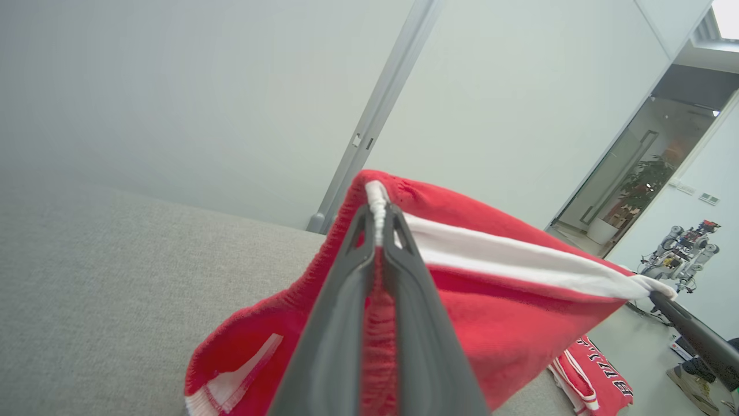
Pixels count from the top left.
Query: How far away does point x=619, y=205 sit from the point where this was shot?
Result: about 394.3 cm
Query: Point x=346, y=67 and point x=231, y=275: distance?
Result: about 51.6 cm
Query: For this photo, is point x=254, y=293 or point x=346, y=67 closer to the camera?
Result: point x=254, y=293
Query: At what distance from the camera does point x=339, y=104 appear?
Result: about 67.2 cm
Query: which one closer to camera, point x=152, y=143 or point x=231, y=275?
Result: point x=231, y=275
